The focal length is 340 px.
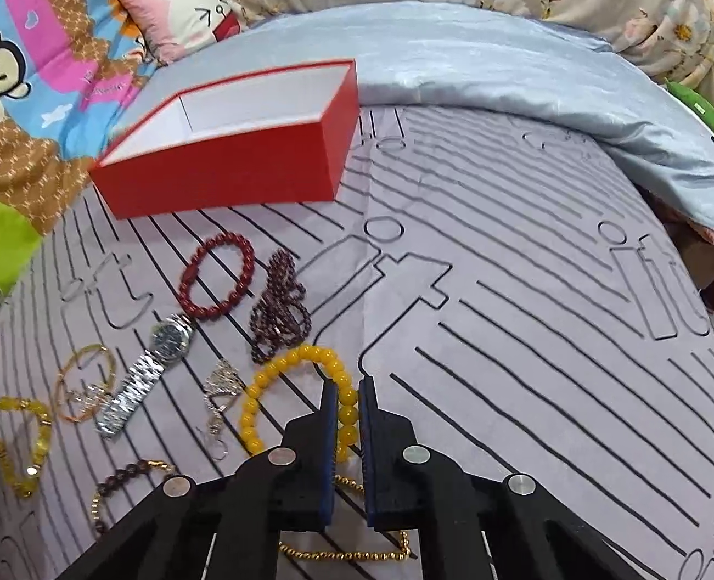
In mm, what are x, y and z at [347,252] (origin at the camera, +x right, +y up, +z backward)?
(-6, 23, -211)

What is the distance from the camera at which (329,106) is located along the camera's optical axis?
213mm

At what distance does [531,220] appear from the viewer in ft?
0.710

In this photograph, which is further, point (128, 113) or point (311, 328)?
point (128, 113)

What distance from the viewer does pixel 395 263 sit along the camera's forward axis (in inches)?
7.93

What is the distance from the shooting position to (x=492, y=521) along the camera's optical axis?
0.197ft

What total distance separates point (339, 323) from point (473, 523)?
0.135 m

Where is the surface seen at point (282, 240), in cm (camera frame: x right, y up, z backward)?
(-4.9, 3.4, -22.3)

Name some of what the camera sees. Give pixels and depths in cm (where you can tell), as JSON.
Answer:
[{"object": "pink bunny-face pillow", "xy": [184, 15]}, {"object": "shiny pale blue quilt", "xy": [485, 63], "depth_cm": 39.4}]

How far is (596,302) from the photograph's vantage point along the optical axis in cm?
16.9

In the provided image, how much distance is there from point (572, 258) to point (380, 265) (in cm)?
12.9

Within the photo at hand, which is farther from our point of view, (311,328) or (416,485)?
(311,328)

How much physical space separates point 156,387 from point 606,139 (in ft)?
1.718

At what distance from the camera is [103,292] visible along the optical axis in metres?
0.215

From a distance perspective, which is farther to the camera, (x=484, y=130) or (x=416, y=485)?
(x=484, y=130)

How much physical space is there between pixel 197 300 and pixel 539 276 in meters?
0.213

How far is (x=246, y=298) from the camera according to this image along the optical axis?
197mm

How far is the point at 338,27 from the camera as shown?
0.649 m
